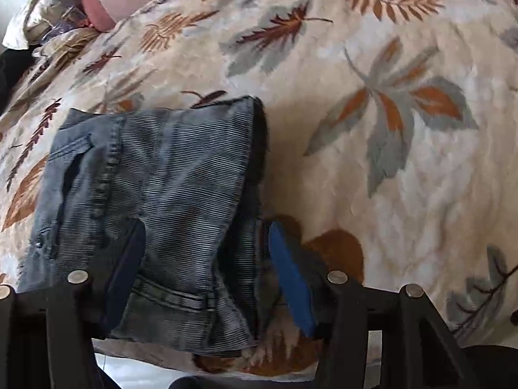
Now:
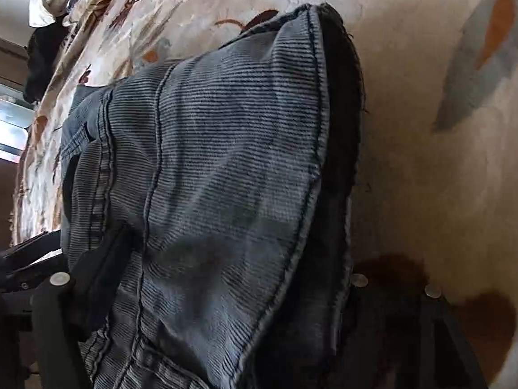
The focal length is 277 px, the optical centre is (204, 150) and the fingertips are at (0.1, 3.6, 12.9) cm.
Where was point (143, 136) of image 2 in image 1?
[146, 146]
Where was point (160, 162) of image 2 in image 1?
[155, 162]
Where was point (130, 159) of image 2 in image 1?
[132, 159]
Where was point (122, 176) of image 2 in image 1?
[124, 168]
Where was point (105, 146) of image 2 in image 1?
[114, 149]
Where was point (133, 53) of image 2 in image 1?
[108, 98]
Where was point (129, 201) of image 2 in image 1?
[129, 183]
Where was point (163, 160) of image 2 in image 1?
[158, 160]
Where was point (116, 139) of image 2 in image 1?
[124, 146]
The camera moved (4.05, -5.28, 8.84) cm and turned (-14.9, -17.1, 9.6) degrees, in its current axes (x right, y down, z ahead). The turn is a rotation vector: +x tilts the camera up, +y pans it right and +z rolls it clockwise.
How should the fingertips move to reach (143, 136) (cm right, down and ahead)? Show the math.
Match in image 1: (146, 146)
Lens distortion: small
Corrected for the turn = (146, 146) rotated by (14.9, 17.1, -9.6) degrees = (223, 76)
Parallax in x = 223 − 143 = 80 px
Pixels from centre = 223 − 204 = 19 px
Depth = (focal length × move right − pixels from centre × move ahead) ÷ parallax = (277 × 4.05 − 19 × 8.84) ÷ 80 = (1121.85 − 167.96) ÷ 80 = 953.89 ÷ 80 = 11.9 cm
Right of the camera = (x − centre x) × depth ÷ focal length = (143 − 204) × 11.9 ÷ 277 = -2.6 cm
Down from the camera = (y − centre y) × depth ÷ focal length = (136 − 150) × 11.9 ÷ 277 = -0.6 cm
From the fingertips = (right, down, depth) − fingertips = (-2.6, -0.6, 11.9) − (0.1, 3.6, 12.9) = (-2.7, -4.2, -1.0) cm
If I closed now, would that point be between the fingertips? no
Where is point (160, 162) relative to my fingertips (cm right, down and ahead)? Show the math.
Match in image 1: (155, 162)
Lens distortion: small
Corrected for the turn = (155, 162) rotated by (14.9, 17.1, -9.6) degrees = (235, 90)
Parallax in x = 235 − 160 = 75 px
Pixels from centre = 235 − 204 = 31 px
Depth = (focal length × move right − pixels from centre × move ahead) ÷ parallax = (277 × 4.05 − 31 × 8.84) ÷ 75 = (1121.85 − 274.04) ÷ 75 = 847.81 ÷ 75 = 11.3 cm
Right of the camera = (x − centre x) × depth ÷ focal length = (160 − 204) × 11.3 ÷ 277 = -1.8 cm
Down from the camera = (y − centre y) × depth ÷ focal length = (162 − 150) × 11.3 ÷ 277 = 0.5 cm
From the fingertips = (right, down, depth) − fingertips = (-1.8, 0.5, 11.3) − (0.1, 3.6, 12.9) = (-1.9, -3.1, -1.6) cm
If I closed now, would that point be between the fingertips? no
